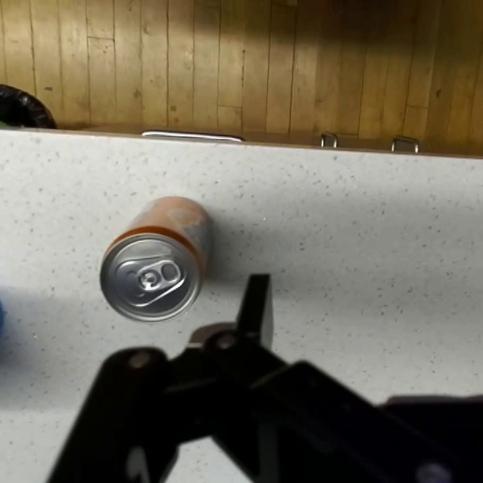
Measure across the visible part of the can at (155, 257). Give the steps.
Physical size ~ 5.2 cm
Opposite edges: (112, 243), (204, 274)
Apparent size = sqrt((204 - 112)**2 + (274 - 243)**2) = 97 px
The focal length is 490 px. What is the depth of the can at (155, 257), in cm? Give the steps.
Distance = focal length * physical size / apparent size = 490 * 5.2 / 97 = 26.3 cm
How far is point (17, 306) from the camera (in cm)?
37.1
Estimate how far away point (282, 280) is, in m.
0.394
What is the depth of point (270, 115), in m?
1.182
